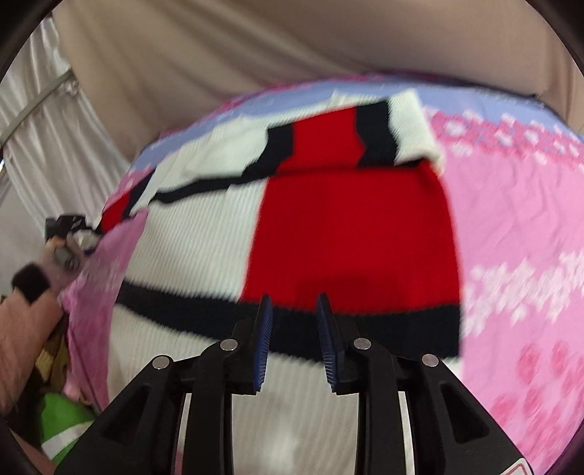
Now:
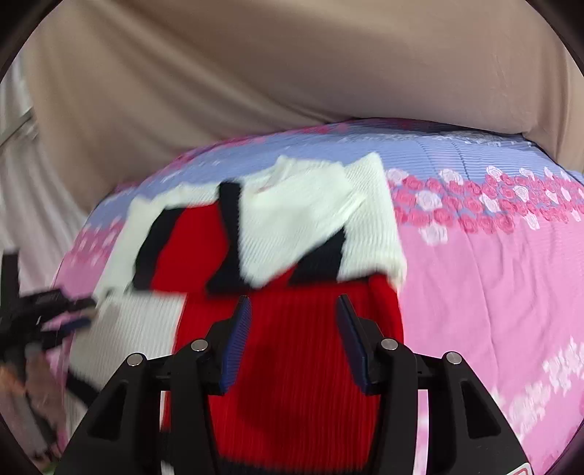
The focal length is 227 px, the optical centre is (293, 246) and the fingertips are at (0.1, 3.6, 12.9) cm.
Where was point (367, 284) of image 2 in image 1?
[416, 168]
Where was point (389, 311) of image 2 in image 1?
[434, 187]
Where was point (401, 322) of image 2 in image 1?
[444, 195]
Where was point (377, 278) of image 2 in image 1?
[423, 164]
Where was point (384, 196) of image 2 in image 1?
[423, 117]
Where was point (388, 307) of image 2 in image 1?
[434, 184]
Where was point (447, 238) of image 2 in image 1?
[470, 153]
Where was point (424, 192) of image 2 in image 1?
[452, 123]
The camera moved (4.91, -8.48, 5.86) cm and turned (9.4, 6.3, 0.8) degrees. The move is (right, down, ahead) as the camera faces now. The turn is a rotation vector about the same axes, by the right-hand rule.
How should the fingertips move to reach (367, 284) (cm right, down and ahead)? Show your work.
Same point in image 1: (416, 168)
Lens distortion: too large to triangulate
Depth ≈ 19.1 cm
Right of the camera ≈ 6.5 cm
Down from the camera ≈ 3.4 cm
Offset = (right, down, depth) − fingertips = (6.5, 3.4, 19.1) − (0.1, 3.6, 12.9) = (6.4, -0.2, 6.2) cm
Between the fingers? no
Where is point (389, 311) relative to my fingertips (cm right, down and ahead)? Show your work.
Same point in image 1: (434, 187)
Lens distortion: too large to triangulate
Depth ≈ 16.6 cm
Right of the camera ≈ 7.7 cm
Down from the camera ≈ 5.2 cm
Offset = (right, down, depth) − fingertips = (7.7, 5.2, 16.6) − (0.1, 3.6, 12.9) = (7.6, 1.6, 3.7) cm
Between the fingers? no
